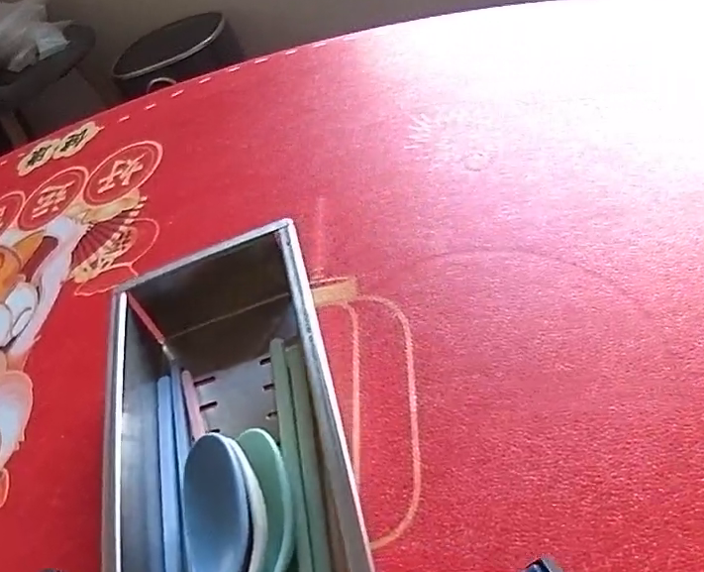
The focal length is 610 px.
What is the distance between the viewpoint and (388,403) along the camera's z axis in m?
0.254

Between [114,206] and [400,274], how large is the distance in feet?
0.792

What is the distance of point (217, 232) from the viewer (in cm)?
36.9

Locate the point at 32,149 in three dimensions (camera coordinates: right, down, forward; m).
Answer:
(-0.328, -0.159, 0.575)

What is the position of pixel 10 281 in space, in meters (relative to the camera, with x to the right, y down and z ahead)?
(-0.253, -0.014, 0.409)

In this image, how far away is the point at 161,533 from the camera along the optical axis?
0.739 ft

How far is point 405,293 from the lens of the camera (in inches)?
11.59

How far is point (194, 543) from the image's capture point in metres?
0.208

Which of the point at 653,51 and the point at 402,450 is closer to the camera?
the point at 402,450

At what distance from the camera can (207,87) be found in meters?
0.526

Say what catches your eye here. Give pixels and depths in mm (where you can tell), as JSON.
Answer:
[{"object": "green spoon", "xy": [274, 494], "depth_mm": 209}, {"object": "tray", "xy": [338, 552]}]

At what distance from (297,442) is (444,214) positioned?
0.491ft

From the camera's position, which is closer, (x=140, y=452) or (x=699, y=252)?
(x=140, y=452)

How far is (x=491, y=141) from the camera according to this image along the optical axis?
0.364m

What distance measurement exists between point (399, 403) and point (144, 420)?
111 millimetres

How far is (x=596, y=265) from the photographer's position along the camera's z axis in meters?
0.278

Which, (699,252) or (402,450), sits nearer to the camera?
(402,450)

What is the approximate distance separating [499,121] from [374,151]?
3.24 inches
